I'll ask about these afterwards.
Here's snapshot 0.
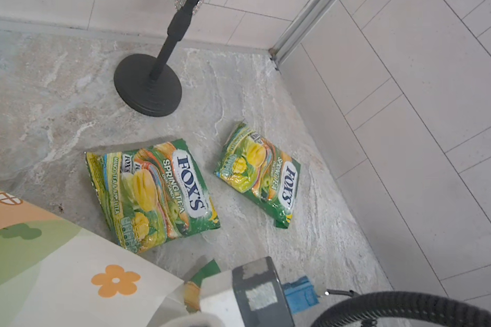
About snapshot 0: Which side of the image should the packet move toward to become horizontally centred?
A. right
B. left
A.
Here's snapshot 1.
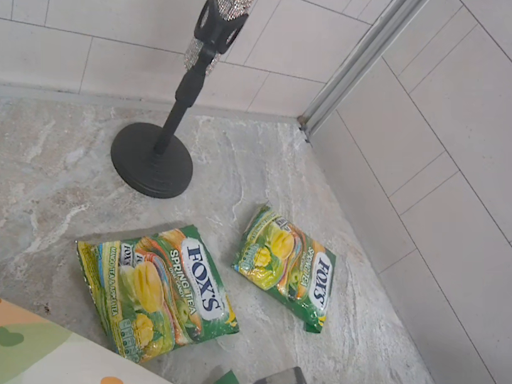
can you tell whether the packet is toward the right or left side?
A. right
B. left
B.
